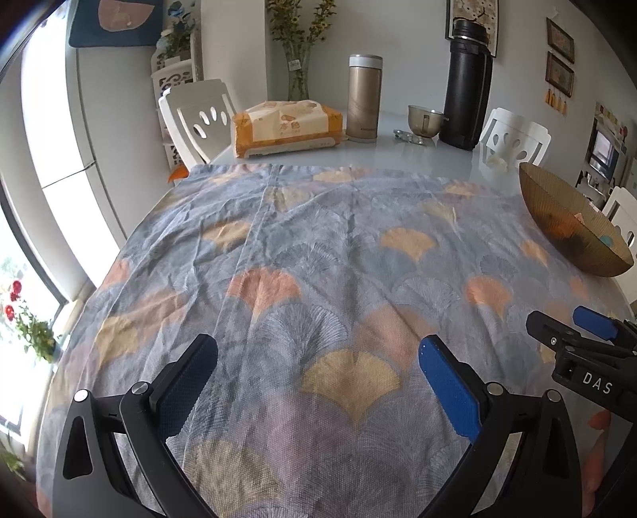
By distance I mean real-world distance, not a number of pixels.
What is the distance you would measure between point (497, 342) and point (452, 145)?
1.951ft

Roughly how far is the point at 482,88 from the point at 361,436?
0.704 metres

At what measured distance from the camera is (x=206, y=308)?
0.161 meters

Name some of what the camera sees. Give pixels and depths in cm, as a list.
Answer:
- tissue pack (287, 128): 36.4 cm

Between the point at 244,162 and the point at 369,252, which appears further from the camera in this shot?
the point at 244,162

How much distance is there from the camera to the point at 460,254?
208 mm

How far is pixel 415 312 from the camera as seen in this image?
0.532 ft

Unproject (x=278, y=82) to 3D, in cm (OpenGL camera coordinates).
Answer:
(-13.5, 66.8, -69.9)

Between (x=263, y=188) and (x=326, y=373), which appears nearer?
(x=326, y=373)

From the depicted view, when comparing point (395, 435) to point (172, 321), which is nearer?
point (395, 435)

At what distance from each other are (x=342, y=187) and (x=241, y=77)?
709mm

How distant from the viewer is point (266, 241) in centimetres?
21.4

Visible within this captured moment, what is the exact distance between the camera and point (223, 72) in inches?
23.94

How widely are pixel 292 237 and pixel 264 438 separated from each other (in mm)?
163

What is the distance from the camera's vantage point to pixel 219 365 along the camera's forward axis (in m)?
0.131

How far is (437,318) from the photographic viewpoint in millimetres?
158

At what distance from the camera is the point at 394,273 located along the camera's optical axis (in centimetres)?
19.1

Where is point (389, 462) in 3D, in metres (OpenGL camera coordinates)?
(0.038, -0.101, -0.092)
